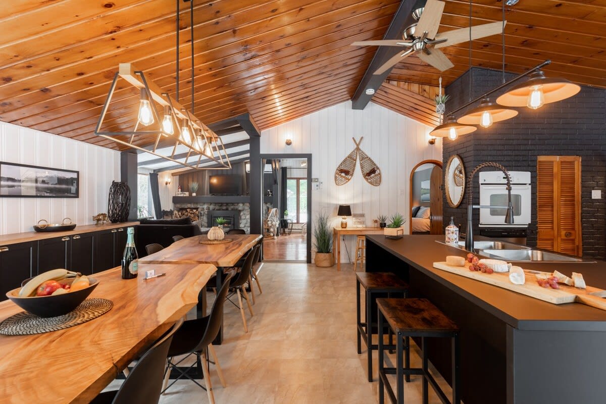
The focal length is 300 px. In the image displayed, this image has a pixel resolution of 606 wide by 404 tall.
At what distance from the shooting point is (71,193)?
4398mm

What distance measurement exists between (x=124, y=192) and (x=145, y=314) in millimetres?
4709

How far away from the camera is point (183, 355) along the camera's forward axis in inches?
97.7

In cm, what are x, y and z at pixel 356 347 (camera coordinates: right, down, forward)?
(45, 124, 253)

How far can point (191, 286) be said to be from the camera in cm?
161

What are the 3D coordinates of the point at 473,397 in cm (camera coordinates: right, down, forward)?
(96, 110, 167)

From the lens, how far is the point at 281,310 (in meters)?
3.38

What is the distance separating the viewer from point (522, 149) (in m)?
4.18

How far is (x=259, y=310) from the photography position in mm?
3369

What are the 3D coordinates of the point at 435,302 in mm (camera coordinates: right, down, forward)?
(975, 738, 2182)

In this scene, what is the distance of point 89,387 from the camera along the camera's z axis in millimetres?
733

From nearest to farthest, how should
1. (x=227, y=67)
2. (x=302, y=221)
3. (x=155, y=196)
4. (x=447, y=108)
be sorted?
(x=227, y=67) < (x=447, y=108) < (x=155, y=196) < (x=302, y=221)

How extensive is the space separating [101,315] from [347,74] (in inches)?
178

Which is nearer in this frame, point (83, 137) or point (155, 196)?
point (83, 137)

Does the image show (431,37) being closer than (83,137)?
Yes

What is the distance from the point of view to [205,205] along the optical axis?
32.7ft

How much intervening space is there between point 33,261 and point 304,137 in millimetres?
4509

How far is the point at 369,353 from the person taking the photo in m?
2.06

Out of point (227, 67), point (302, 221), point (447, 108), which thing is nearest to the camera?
point (227, 67)

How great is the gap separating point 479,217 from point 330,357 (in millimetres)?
3047

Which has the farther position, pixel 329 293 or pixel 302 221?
pixel 302 221

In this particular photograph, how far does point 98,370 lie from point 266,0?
106 inches

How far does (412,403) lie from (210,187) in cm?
947
